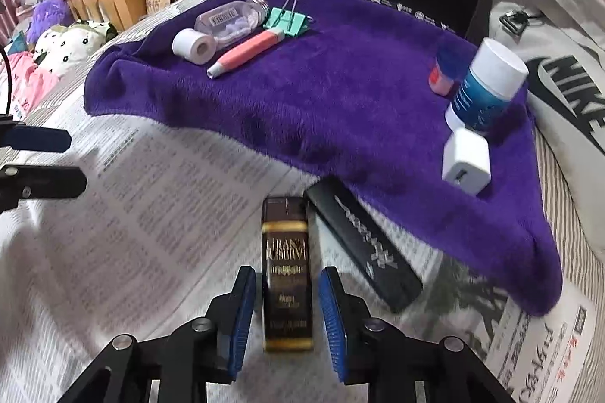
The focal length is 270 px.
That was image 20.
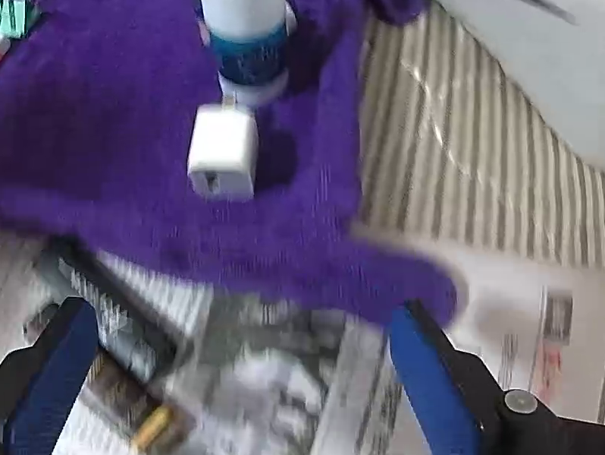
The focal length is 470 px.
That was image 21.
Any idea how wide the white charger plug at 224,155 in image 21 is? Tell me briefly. roughly 2.8 centimeters
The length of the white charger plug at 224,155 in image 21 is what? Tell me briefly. 4.2 centimeters end to end.
